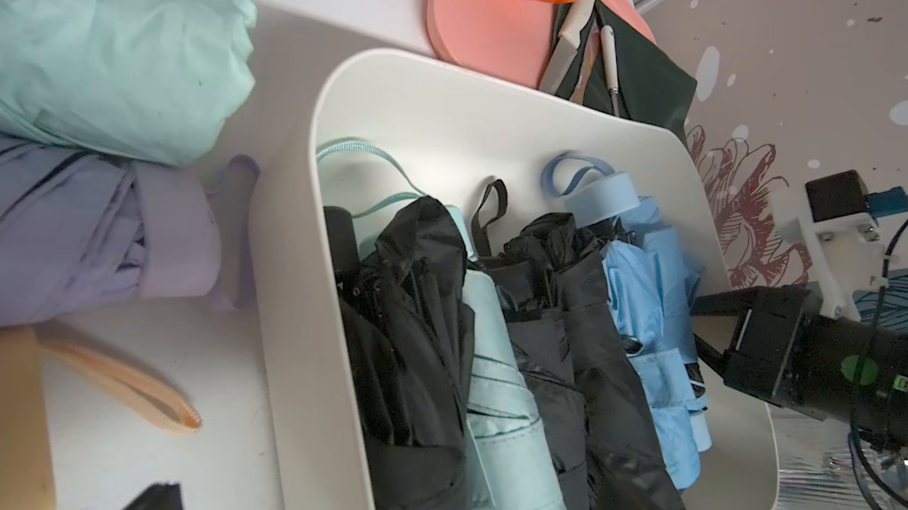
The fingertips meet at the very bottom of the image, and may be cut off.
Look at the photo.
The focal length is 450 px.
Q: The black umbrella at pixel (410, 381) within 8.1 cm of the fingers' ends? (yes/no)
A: yes
